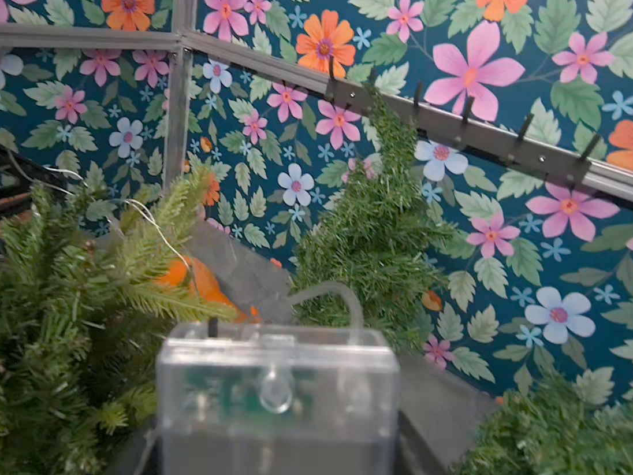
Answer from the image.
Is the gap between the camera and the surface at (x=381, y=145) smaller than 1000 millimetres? yes
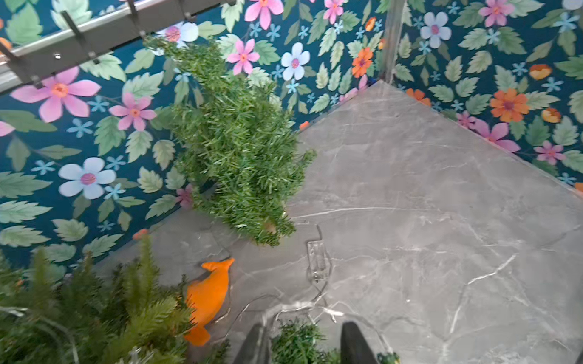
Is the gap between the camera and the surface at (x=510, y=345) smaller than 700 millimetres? yes
